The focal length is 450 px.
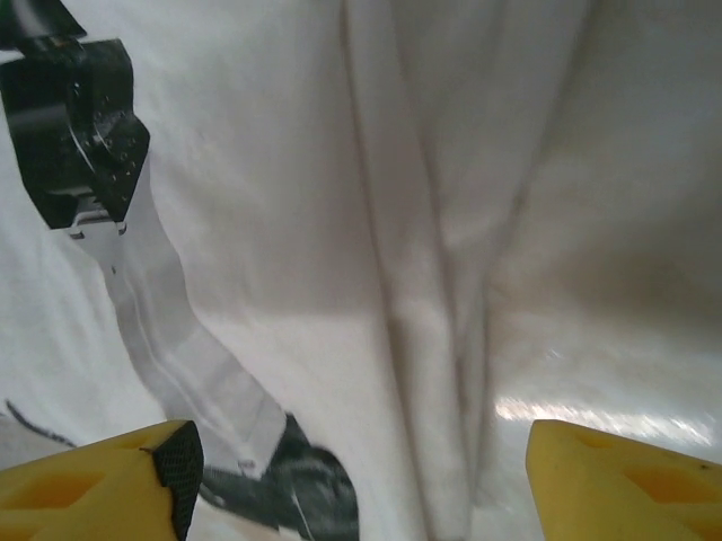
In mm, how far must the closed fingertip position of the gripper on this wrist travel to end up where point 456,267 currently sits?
57

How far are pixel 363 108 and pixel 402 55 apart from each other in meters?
0.017

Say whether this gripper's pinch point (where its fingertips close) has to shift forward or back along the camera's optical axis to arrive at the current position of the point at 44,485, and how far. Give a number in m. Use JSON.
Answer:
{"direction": "back", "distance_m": 0.024}

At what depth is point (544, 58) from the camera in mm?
102

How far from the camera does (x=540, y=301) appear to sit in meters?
0.118

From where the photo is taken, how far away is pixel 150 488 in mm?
74

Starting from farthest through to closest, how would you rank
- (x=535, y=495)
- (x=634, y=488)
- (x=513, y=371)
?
(x=513, y=371)
(x=535, y=495)
(x=634, y=488)

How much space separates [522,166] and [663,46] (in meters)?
0.036

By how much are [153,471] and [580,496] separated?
0.072 metres

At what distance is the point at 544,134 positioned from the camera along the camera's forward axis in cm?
10.7

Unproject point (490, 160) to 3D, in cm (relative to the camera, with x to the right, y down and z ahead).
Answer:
(3.3, -3.0, 11.4)

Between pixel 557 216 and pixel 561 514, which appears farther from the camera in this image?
pixel 557 216

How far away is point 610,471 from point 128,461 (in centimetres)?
7.7

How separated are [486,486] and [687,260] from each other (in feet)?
0.297

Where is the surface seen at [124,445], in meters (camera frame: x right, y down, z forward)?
(-0.042, 0.031, 0.079)

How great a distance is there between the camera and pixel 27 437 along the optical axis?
336 mm

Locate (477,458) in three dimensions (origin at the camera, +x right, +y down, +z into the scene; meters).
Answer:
(0.038, 0.059, 0.142)

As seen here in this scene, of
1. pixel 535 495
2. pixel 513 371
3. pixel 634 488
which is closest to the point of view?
pixel 634 488

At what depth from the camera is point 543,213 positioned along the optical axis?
0.112 metres

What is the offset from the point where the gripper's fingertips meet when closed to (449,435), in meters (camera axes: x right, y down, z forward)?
(0.027, 0.014, 0.044)

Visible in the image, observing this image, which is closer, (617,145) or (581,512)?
(581,512)

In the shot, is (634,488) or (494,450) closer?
(634,488)

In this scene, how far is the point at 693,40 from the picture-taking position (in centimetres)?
8.9

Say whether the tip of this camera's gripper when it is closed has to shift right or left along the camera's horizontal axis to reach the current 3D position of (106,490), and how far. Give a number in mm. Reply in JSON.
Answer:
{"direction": "left", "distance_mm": 38}

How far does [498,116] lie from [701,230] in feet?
0.172

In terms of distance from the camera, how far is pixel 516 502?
14.0cm

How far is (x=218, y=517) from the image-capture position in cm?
23.2
